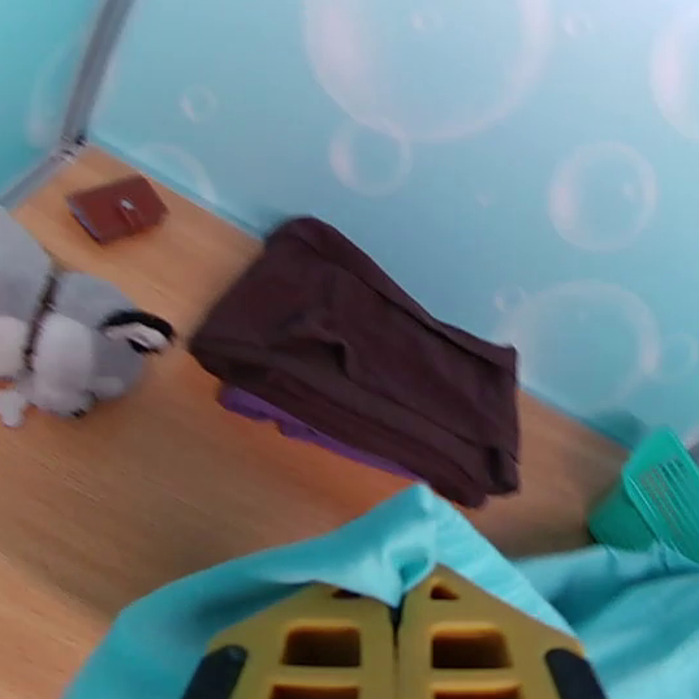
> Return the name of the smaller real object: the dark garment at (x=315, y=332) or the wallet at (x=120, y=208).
wallet
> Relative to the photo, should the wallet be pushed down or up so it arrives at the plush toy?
down
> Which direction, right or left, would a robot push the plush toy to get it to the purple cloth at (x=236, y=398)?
right
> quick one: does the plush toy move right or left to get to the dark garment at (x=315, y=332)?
right
